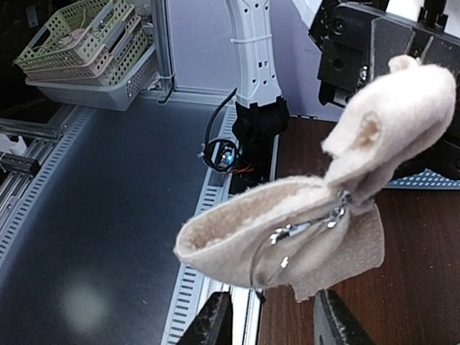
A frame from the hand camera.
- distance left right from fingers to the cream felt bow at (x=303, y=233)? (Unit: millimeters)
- Right 8 mm.
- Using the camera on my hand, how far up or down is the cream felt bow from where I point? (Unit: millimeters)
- Up 33 mm.
